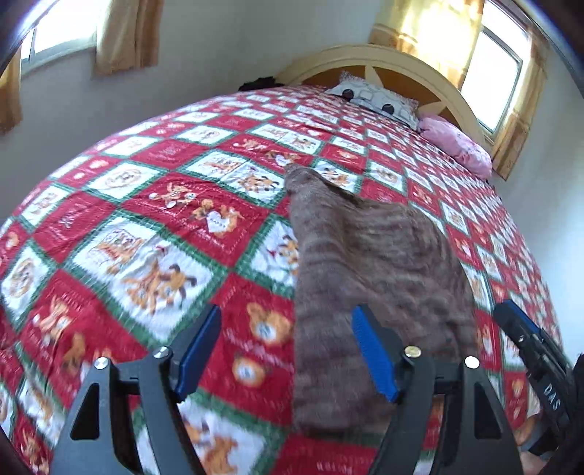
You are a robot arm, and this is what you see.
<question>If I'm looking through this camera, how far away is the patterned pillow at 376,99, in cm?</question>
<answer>Around 105.6 centimeters.</answer>
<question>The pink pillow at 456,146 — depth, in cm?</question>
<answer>Around 93.5 centimeters.</answer>
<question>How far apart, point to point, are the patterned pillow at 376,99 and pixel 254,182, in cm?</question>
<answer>Around 128.5 centimeters.</answer>
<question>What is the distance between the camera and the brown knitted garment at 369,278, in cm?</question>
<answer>Around 17.5 centimeters.</answer>
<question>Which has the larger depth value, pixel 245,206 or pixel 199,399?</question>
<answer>Pixel 245,206.</answer>
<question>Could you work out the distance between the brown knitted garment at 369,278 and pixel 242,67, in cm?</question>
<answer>Around 198.5 centimeters.</answer>
